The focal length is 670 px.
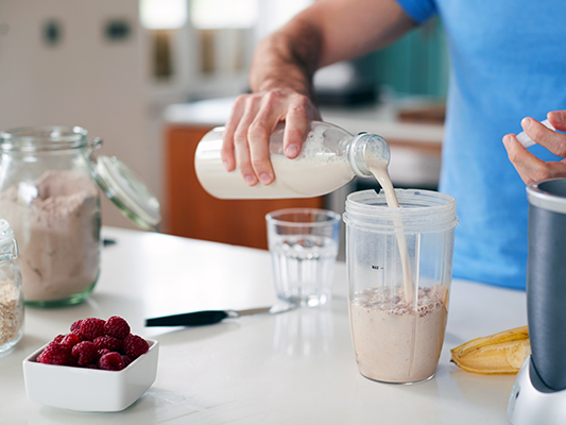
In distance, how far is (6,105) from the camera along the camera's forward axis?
127 inches

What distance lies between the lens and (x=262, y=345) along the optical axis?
87 cm

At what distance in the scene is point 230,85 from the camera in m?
4.79

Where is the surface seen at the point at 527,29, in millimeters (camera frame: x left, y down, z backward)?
(-435, -326, -1187)

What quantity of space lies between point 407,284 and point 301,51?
716mm

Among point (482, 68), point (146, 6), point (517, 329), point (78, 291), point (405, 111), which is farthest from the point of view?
point (146, 6)

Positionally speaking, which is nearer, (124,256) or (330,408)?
(330,408)

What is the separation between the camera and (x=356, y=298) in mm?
768

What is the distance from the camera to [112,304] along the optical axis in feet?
3.38

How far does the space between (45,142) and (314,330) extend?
1.61ft

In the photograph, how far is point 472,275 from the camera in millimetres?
1301

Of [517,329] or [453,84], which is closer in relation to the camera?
[517,329]

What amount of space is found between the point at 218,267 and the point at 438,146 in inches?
66.2

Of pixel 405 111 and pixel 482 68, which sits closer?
pixel 482 68

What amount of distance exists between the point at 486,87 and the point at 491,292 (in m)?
0.41

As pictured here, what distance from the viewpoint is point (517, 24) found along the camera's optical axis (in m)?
1.19

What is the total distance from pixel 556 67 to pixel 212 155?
0.66 metres

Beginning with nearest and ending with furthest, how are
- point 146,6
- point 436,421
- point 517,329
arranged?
point 436,421
point 517,329
point 146,6

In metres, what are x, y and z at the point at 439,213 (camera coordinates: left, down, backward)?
(-0.17, 0.00, -0.72)

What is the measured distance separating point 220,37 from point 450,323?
13.4 feet

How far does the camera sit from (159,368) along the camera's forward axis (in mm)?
802

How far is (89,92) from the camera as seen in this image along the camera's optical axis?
3645mm

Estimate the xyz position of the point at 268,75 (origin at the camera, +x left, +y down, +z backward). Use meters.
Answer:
(0.03, -0.24, -1.20)
